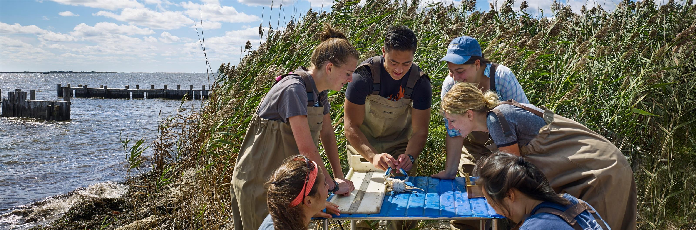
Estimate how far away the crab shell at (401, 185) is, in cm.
271.9
